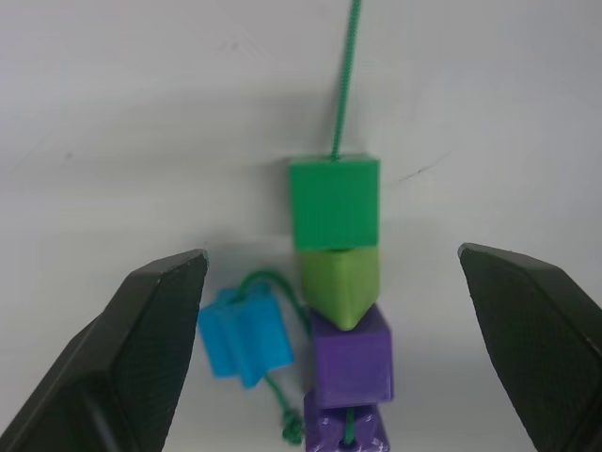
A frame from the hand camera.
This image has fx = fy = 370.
Where in the image do you see a loose blue block, and how far from the camera (in centimetres)? Answer 'can't see it' if you can't see it. Answer: (245, 336), 13 centimetres
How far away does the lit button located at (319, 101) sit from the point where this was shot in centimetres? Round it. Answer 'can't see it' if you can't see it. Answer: can't see it
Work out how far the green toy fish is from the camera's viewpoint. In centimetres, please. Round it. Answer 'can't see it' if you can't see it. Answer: can't see it
Distance to pixel (272, 170) exceeds distance to the green cube located at (333, 201) by how much in centimetres? Round it. Answer 'can't see it' if you can't see it. Answer: 3 centimetres
